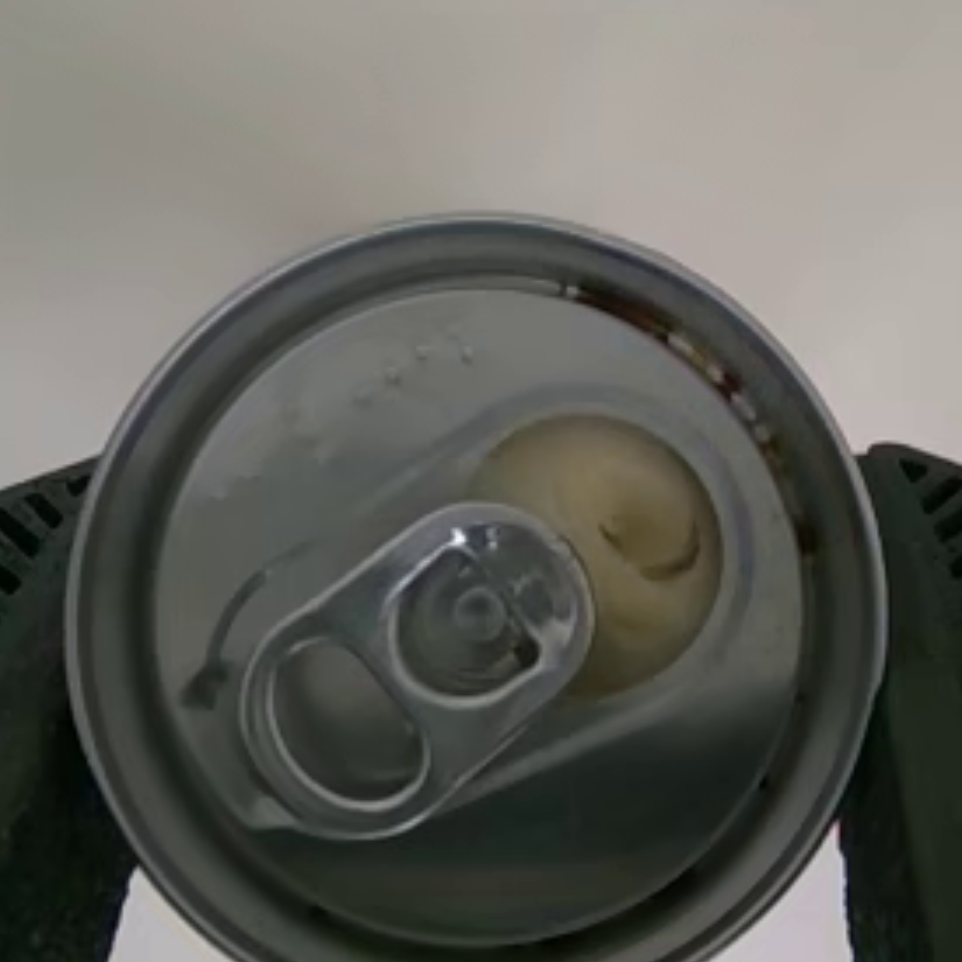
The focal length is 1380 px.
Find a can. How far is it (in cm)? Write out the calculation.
Location: (477, 575)
Endpoints: (68, 624), (883, 624)
Size in pixels = 883 − 68 = 815 px
True size ≈ 5.4 cm
Depth = focal length × true size ÷ size in pixels = 1380 × 5.4 ÷ 815 = 9.1 cm
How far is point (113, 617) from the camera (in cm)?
9.1
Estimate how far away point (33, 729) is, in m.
0.086
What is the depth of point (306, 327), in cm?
9.6
